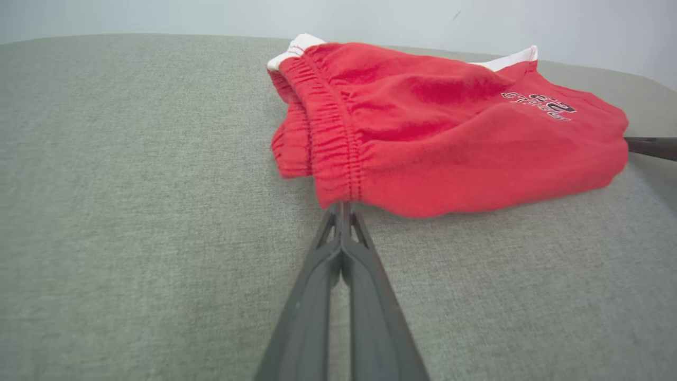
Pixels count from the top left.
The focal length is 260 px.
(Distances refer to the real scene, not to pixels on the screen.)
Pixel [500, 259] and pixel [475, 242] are 15 millimetres apart.
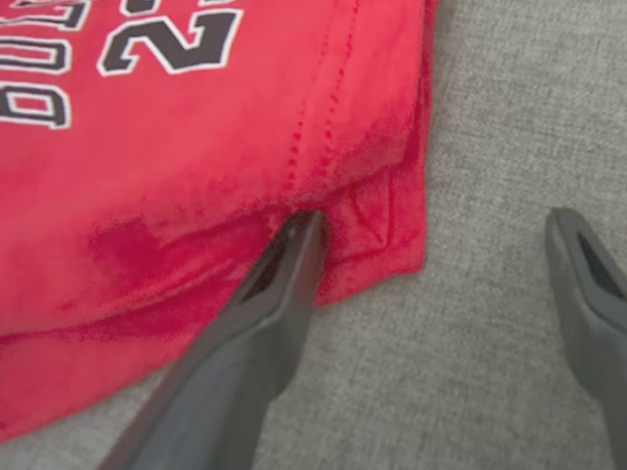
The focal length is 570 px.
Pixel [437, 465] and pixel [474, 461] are 6 millimetres apart.
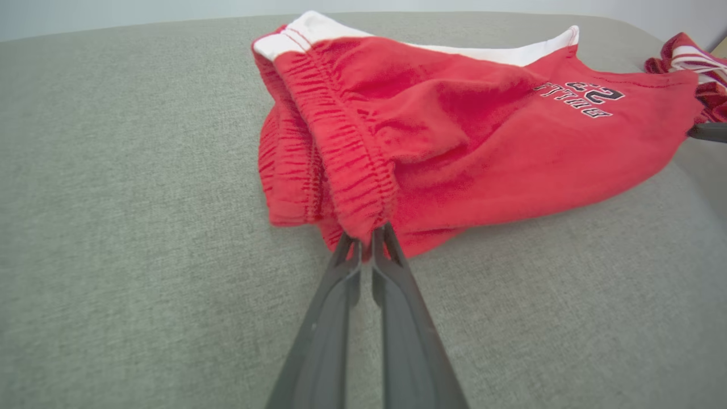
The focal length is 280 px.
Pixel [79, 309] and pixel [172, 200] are 56 millimetres apart.
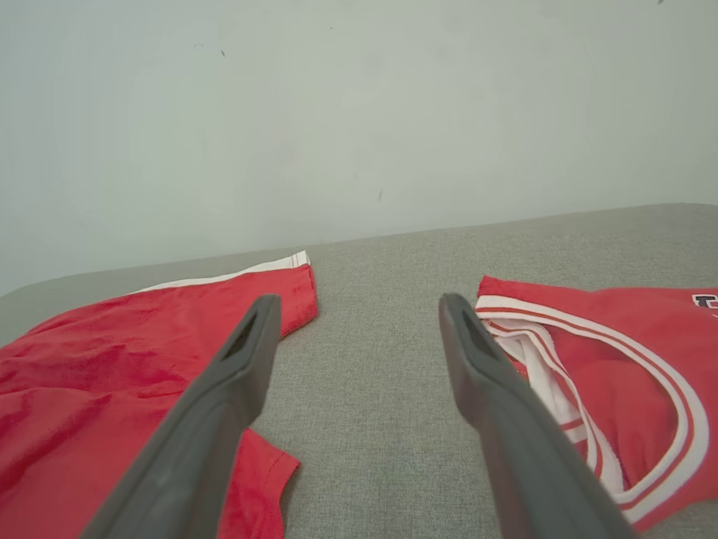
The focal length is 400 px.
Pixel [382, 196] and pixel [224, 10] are 331 millimetres apart.
